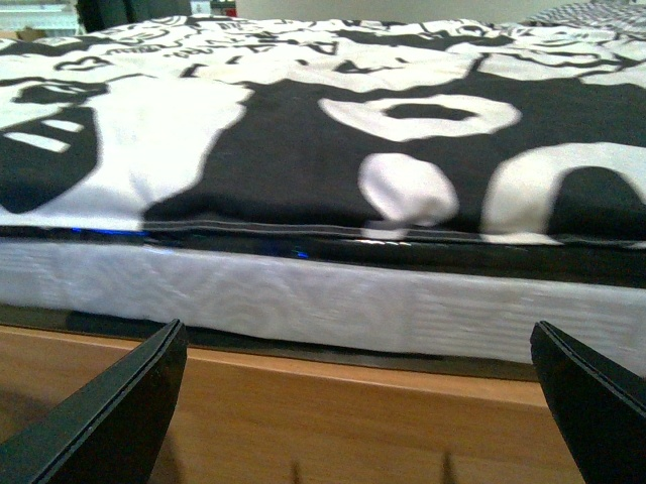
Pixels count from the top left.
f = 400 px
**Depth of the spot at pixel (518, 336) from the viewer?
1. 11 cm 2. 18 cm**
2.

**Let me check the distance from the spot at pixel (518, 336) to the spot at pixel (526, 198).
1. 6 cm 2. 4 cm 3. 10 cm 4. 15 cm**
1.

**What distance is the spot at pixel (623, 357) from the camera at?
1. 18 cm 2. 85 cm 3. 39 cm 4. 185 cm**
1.

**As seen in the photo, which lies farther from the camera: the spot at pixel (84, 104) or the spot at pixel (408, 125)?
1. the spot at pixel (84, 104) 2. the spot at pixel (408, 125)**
1.

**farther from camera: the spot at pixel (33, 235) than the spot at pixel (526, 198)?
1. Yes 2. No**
1.

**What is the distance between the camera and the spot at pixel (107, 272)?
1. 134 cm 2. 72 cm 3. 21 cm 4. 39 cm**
3.

